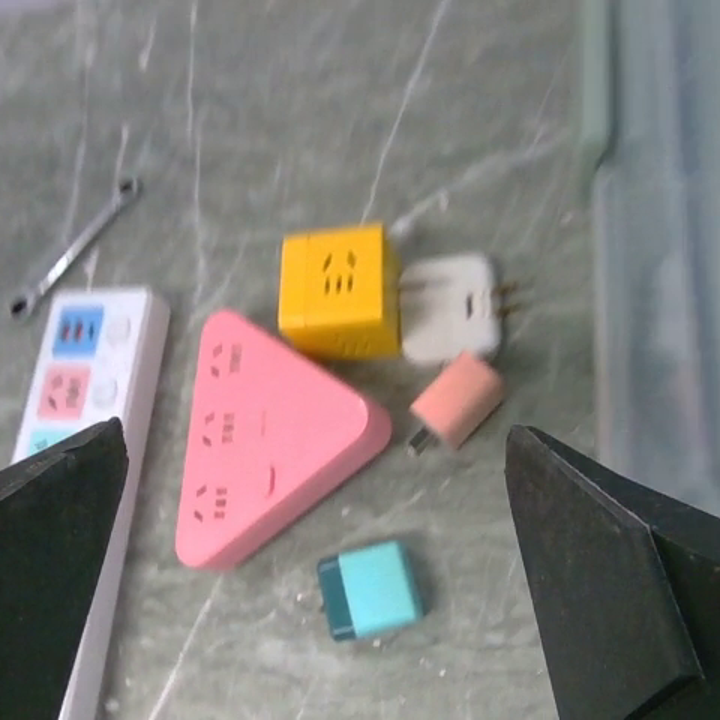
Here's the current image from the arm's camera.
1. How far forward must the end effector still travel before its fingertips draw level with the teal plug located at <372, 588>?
roughly 3.8 cm
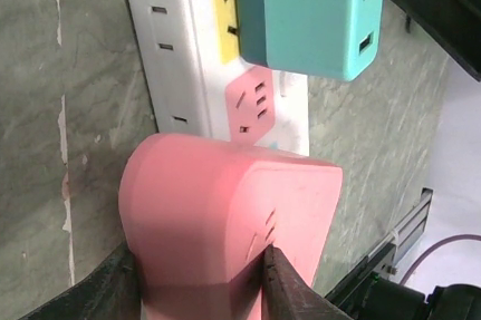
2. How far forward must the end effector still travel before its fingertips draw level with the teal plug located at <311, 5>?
roughly 6.3 cm
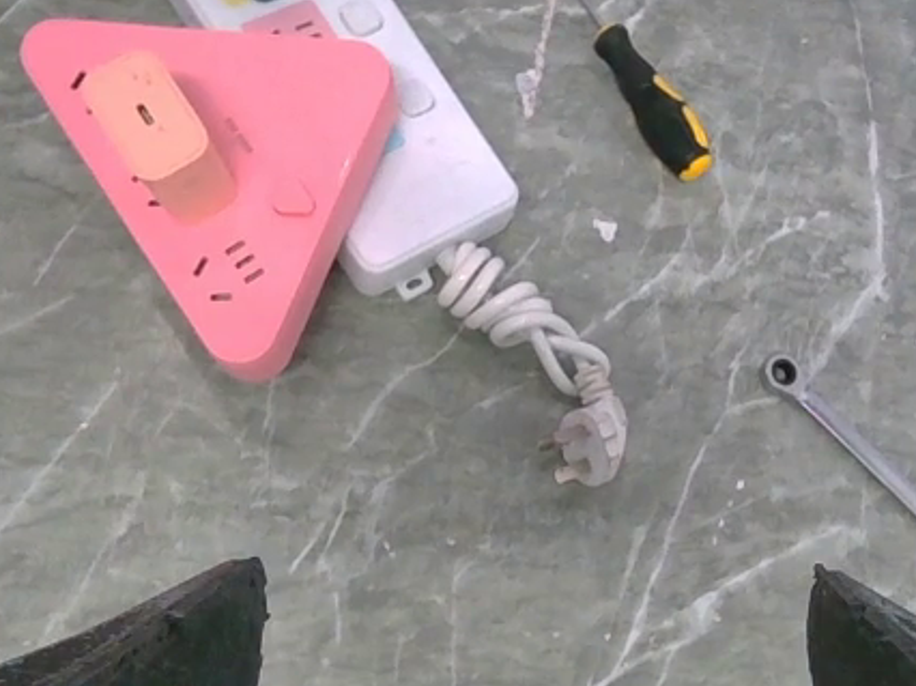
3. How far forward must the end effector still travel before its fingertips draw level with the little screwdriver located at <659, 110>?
roughly 32.8 cm
